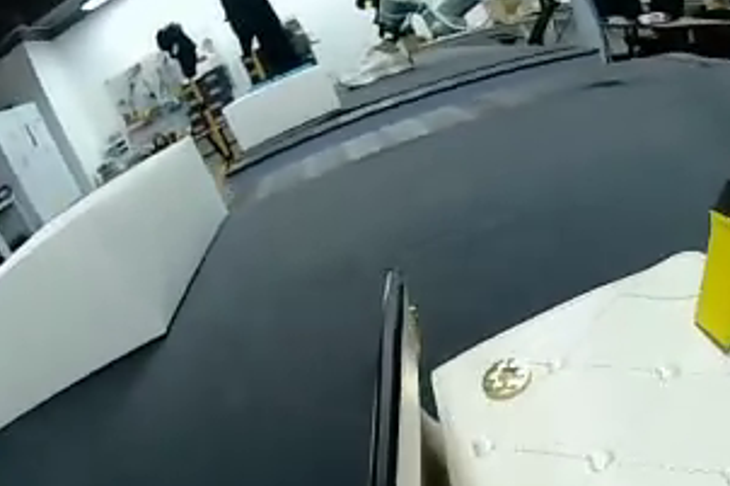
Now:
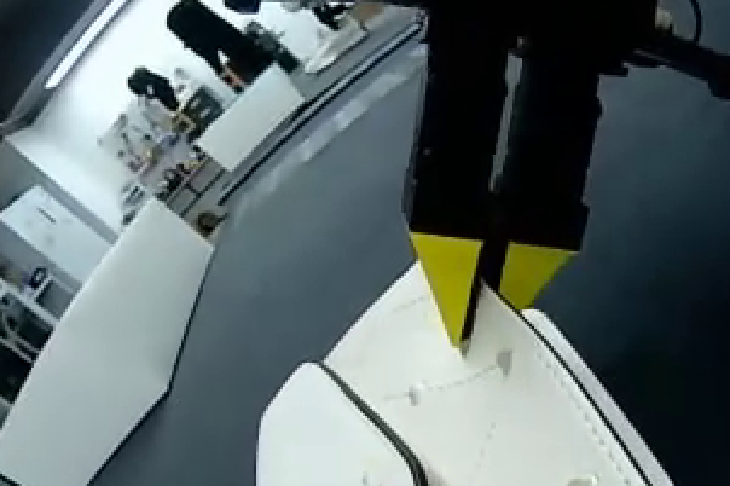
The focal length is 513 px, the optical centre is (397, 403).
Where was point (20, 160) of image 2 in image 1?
[28, 71]
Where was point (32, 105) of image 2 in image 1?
[62, 20]
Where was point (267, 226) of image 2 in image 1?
[305, 206]
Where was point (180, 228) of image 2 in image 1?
[204, 180]
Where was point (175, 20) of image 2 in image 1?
out of view
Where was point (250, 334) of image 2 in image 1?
[293, 302]
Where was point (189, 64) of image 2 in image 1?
[220, 38]
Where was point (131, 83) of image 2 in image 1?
[160, 36]
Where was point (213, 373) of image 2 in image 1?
[236, 330]
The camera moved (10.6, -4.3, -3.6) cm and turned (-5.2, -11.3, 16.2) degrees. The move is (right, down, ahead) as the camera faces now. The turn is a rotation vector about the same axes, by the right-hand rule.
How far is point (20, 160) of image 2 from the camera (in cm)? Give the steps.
Same point in image 1: (28, 71)
Lens distortion: too large to triangulate
Estimated depth: about 420.6 cm
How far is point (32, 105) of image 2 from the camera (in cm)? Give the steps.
Same point in image 1: (62, 20)
Lens distortion: too large to triangulate
Estimated depth: about 411.8 cm
